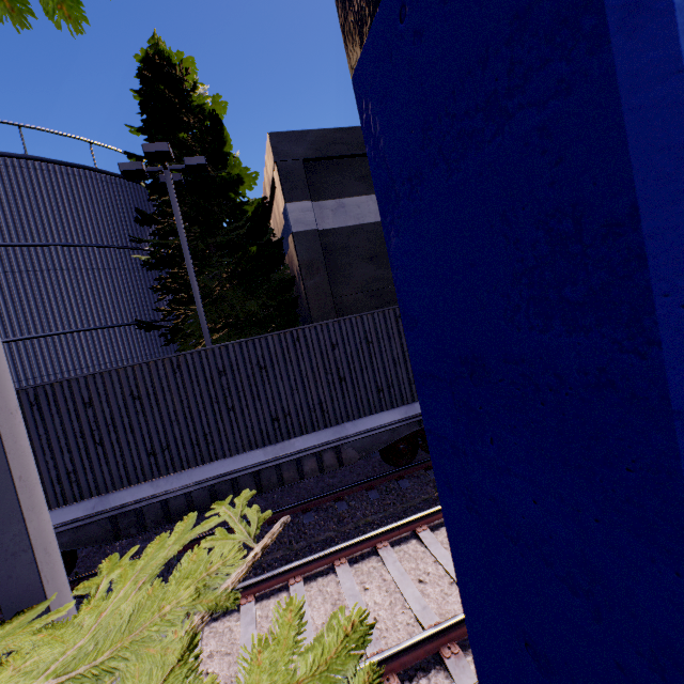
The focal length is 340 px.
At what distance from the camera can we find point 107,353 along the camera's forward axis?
12852mm

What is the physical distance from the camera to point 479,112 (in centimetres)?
77

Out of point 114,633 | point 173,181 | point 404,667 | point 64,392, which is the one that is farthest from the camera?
point 173,181

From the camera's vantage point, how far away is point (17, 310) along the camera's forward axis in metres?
11.3

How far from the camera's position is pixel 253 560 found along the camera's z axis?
1.25m

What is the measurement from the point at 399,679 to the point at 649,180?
520 centimetres

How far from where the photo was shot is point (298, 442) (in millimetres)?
7535

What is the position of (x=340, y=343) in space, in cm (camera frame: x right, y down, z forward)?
(-4, 4, 791)

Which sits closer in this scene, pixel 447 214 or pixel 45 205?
pixel 447 214

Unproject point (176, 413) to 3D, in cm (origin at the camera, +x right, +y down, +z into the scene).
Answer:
(-340, 146, 704)

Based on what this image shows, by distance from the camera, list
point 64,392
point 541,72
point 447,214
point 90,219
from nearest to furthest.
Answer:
1. point 541,72
2. point 447,214
3. point 64,392
4. point 90,219

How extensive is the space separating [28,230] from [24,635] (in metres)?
14.8

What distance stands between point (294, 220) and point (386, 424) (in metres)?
7.95

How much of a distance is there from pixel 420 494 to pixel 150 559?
23.3 ft

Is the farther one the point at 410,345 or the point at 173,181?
the point at 173,181

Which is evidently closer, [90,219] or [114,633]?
[114,633]

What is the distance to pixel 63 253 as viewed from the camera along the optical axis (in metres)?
12.2

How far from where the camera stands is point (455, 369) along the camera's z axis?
43.2 inches

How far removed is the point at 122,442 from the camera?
22.3 ft

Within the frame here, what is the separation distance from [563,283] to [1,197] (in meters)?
16.4

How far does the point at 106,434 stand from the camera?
673 cm

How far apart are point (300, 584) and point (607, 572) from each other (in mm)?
5913

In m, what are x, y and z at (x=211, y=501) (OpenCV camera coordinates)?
(-2.72, 3.33, 7.12)
